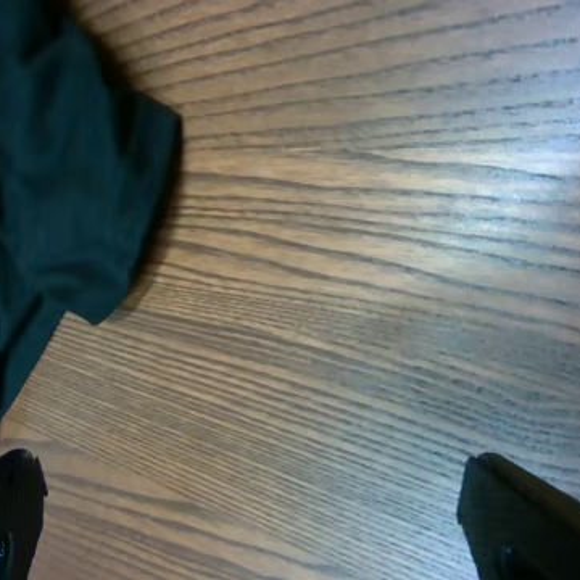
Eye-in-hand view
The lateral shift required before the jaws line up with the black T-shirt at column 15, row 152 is 118 millimetres to the left.
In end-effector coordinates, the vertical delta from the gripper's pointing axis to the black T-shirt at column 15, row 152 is 26 millimetres up.
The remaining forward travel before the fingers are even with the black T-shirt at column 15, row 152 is 188 millimetres.
